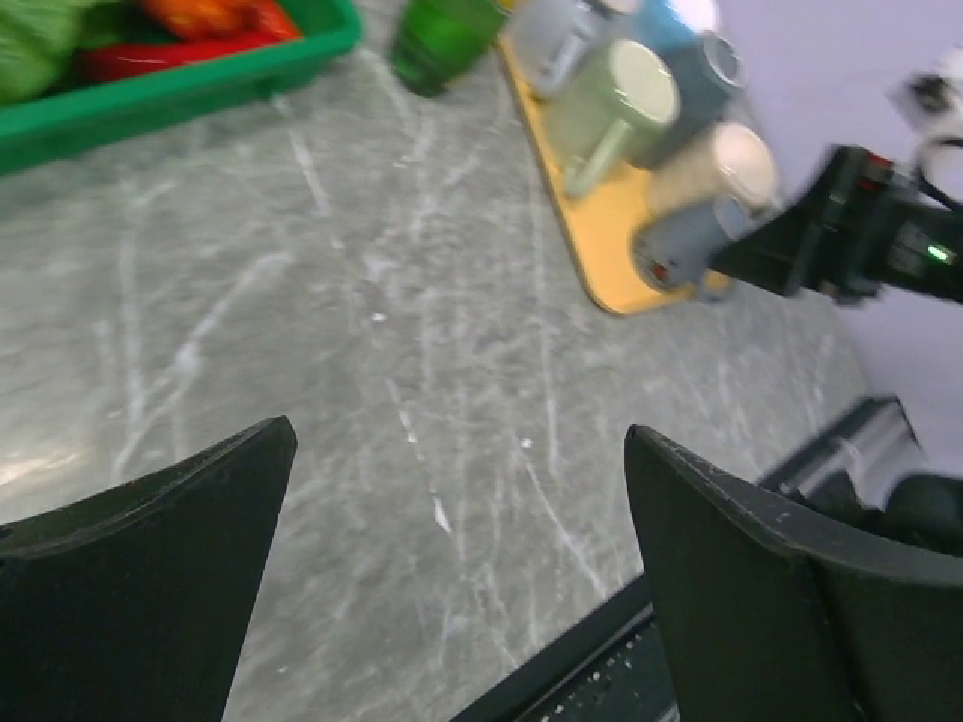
Going by the image alone, is the green crate at pixel (x=62, y=127) on the right or the left of the white cup at pixel (x=727, y=161)? Answer: left
Okay, so there's the green crate at pixel (x=62, y=127). Is the white cup at pixel (x=727, y=161) farther from the camera than that, or closer? Answer: farther
Is the mug at pixel (x=617, y=106) less than 4.7 centimeters wide from edge to edge? Return a boolean. Answer: false
